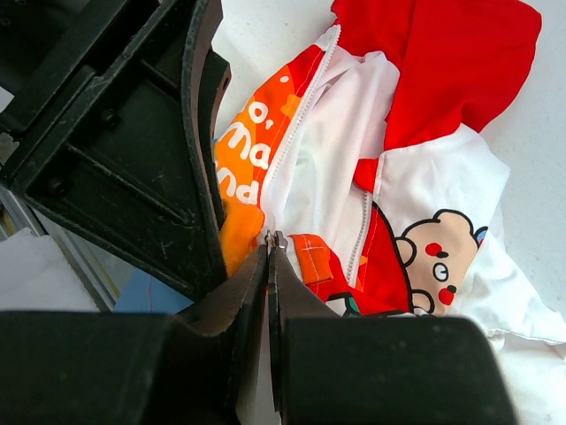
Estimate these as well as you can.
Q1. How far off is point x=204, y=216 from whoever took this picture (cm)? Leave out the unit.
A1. 13.4

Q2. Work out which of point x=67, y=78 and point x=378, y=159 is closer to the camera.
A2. point x=67, y=78

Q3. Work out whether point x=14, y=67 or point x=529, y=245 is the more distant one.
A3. point x=529, y=245

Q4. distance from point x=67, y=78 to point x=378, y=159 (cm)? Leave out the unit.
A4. 25.5

